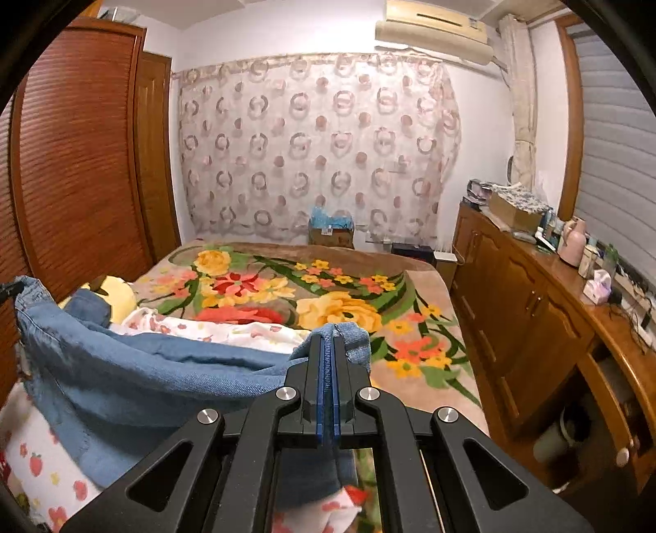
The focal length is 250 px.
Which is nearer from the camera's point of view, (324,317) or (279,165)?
(324,317)

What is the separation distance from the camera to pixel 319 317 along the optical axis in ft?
2.97

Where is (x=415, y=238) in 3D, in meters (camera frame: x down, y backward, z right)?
(-0.359, -1.965, 0.739)

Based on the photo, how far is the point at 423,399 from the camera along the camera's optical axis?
1.966 feet

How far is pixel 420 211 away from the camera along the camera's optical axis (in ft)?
6.10

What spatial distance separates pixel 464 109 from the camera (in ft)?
4.60

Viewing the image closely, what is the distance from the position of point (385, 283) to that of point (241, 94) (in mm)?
1813

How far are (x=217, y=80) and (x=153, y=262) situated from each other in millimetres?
1560

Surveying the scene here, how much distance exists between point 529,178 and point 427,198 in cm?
84.3

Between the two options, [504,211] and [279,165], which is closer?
[504,211]

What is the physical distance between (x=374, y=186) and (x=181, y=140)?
5.659 ft

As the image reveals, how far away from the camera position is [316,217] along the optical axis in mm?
1913

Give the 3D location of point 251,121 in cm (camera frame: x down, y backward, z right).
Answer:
(-126.6, -164.7, -58.0)

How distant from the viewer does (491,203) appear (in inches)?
53.29

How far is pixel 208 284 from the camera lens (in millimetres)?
1041

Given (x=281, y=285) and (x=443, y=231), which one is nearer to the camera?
(x=281, y=285)

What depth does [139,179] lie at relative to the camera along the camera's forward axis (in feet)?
3.30

